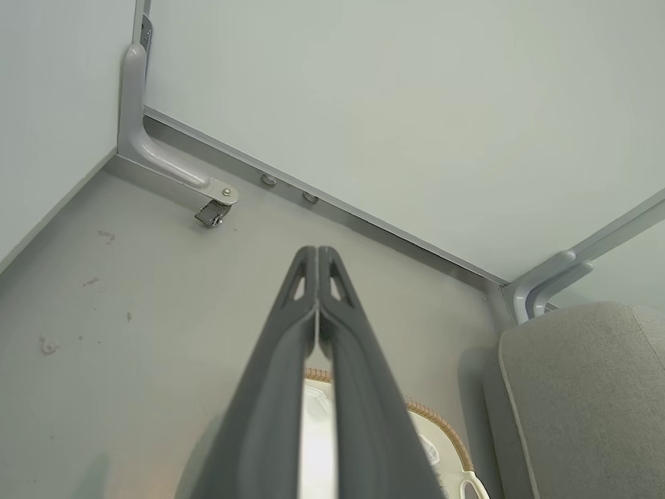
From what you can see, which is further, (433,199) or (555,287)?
(555,287)

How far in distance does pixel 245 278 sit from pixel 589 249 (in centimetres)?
75.6

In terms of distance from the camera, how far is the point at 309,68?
1.745 ft

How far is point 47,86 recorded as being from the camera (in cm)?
28.9

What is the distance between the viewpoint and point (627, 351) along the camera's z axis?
1.588 ft

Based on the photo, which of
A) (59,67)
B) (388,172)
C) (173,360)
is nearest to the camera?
(59,67)

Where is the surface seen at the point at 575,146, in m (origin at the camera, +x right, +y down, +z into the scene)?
(0.425, -0.181, 0.605)

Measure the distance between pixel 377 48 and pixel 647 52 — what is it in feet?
1.27

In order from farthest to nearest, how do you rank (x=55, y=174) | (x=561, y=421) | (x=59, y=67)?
(x=561, y=421) → (x=55, y=174) → (x=59, y=67)

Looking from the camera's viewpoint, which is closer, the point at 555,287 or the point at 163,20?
the point at 163,20

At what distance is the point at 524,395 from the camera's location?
56.8 centimetres

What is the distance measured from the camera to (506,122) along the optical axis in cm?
58.1

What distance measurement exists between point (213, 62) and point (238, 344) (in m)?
0.46

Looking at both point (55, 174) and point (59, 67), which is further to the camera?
point (55, 174)

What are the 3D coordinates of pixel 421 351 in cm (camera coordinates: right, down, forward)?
(18.1, 20.7, 70.7)

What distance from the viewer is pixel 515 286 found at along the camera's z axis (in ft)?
2.87

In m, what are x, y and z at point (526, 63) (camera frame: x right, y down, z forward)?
(0.292, -0.280, 0.509)

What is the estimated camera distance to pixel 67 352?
0.40 meters

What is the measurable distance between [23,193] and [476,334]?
34.58 inches

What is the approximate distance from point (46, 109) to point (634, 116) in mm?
821

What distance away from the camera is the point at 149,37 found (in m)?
0.50

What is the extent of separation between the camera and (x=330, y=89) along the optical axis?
21.88 inches

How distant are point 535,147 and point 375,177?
11.15 inches
